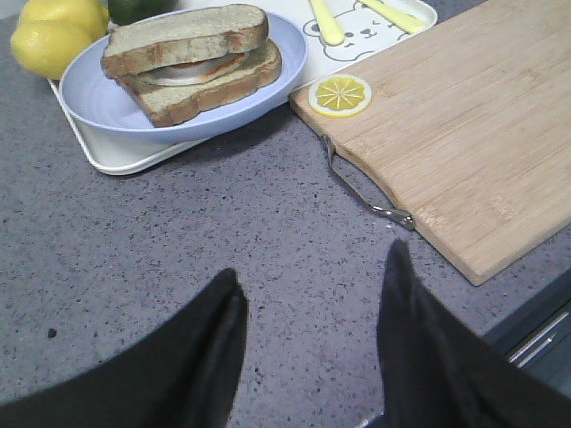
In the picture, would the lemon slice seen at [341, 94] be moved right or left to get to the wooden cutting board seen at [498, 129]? right
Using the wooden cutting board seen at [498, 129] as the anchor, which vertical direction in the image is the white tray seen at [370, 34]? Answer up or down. up
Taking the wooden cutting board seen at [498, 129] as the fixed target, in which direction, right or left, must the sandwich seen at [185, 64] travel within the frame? right
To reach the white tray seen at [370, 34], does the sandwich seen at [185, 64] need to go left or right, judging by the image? right
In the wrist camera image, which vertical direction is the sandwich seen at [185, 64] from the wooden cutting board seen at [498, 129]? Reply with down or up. up
